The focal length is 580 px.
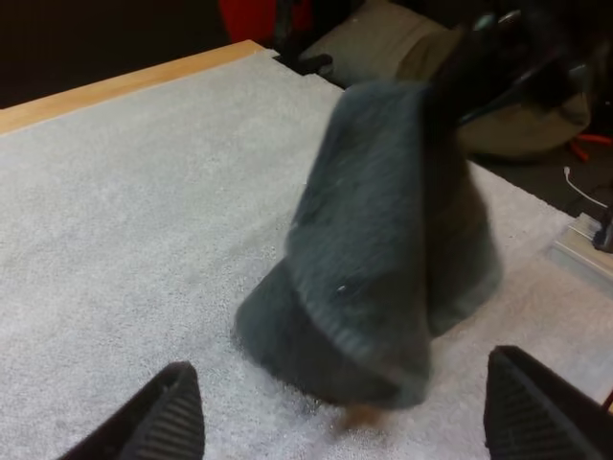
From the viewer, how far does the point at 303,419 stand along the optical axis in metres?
0.406

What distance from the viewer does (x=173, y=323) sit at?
44.9 cm

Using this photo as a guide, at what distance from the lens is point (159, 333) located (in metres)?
0.440

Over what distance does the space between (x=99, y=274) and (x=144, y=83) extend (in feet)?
1.054

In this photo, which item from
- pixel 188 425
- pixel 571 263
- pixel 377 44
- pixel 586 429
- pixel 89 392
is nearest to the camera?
pixel 586 429

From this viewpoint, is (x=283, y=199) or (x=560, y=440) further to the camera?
(x=283, y=199)

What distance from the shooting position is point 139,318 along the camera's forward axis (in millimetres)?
447

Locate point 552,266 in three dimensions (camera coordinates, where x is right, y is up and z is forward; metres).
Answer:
(0.226, -0.026, 0.570)

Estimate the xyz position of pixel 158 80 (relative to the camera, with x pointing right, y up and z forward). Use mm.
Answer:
(-197, 197, 720)

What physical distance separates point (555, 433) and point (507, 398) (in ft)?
0.050

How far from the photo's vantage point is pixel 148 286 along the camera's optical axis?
472mm

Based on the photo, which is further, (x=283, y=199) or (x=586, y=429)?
(x=283, y=199)

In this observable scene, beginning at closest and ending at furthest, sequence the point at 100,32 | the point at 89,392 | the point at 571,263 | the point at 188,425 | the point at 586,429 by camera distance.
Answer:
the point at 586,429 < the point at 188,425 < the point at 89,392 < the point at 571,263 < the point at 100,32

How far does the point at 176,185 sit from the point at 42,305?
180 mm

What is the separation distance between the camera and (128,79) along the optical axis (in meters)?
0.710

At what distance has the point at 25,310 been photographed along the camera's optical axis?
43.4 cm

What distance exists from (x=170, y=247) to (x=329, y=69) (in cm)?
44.7

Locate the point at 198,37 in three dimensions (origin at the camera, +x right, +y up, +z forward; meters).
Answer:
(-0.207, 0.348, 1.008)

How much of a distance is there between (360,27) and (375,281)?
95.0 cm

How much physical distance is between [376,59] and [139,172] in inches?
25.43

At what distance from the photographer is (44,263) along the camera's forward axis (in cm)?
47.2

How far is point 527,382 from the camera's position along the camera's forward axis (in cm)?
8.6

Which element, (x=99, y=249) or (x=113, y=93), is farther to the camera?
(x=113, y=93)
